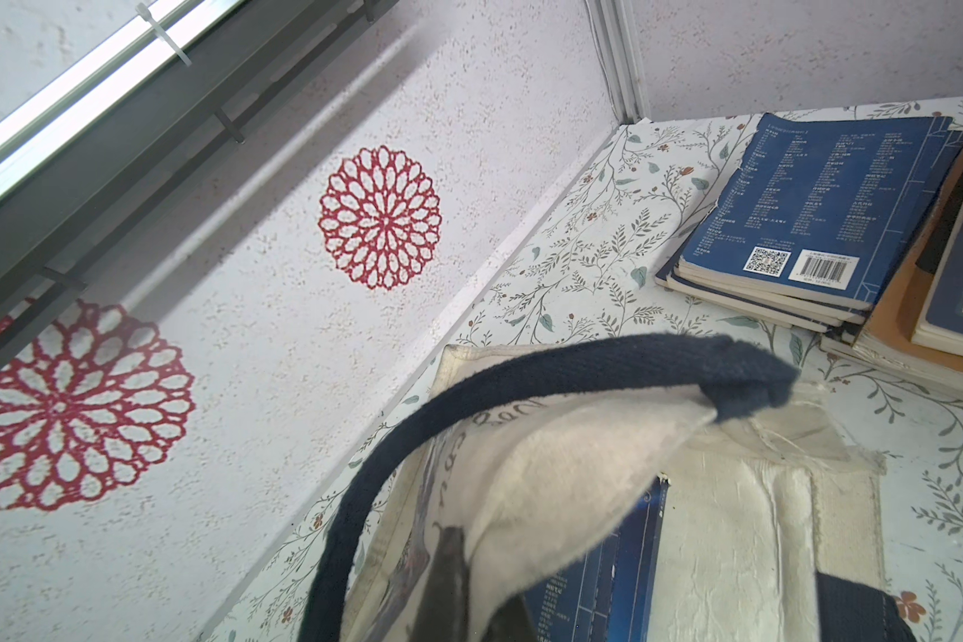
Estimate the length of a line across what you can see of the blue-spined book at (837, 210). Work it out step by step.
Physical span ≈ 15.0 cm
Edge pixels: (742, 157), (905, 248)
Span in pixels = sqrt((905 - 742)^2 + (248 - 157)^2) = 187 px
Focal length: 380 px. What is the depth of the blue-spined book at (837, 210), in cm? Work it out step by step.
Distance from the camera = focal length * physical span / span in pixels = 380 * 15.0 / 187 = 30.5 cm
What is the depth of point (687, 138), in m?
0.526
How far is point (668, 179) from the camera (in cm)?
50.1
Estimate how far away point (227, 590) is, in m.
0.502
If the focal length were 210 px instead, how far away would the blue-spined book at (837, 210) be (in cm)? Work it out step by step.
Distance from the camera = focal length * physical span / span in pixels = 210 * 15.0 / 187 = 16.8 cm
